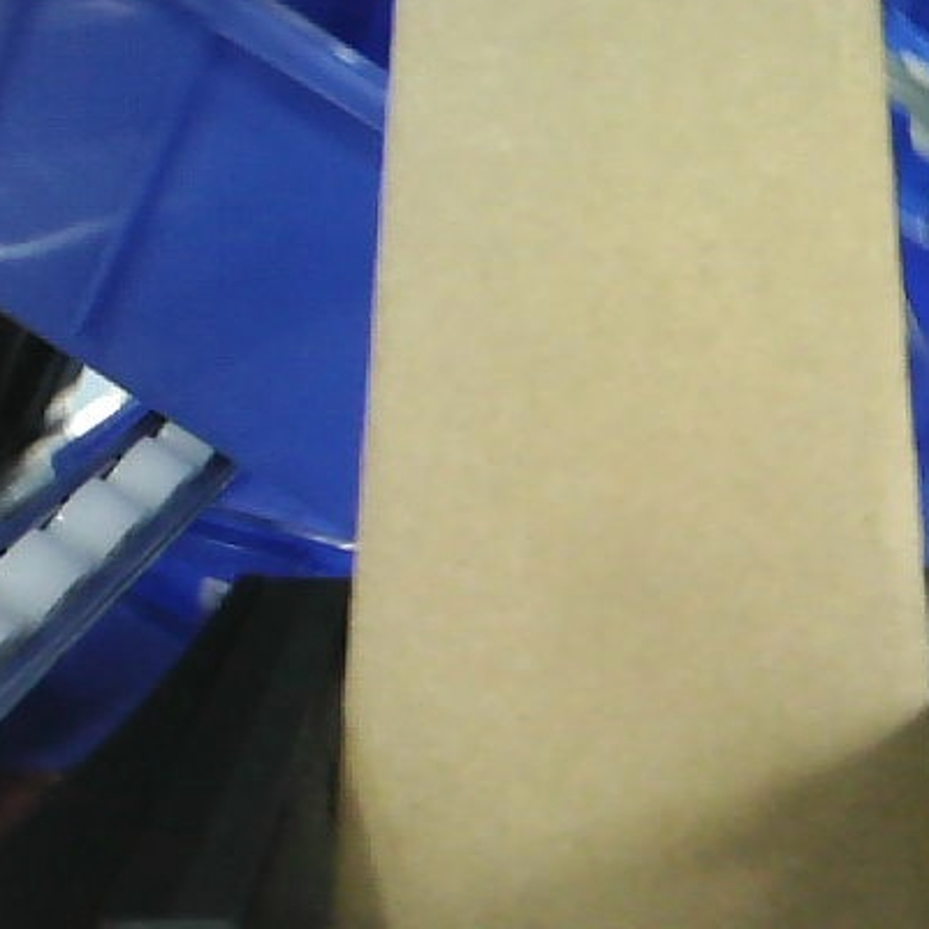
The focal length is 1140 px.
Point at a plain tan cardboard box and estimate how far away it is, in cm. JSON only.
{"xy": [640, 661], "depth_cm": 9.1}
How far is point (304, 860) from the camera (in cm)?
7.9
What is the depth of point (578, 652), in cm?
9.1
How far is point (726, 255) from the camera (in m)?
0.097
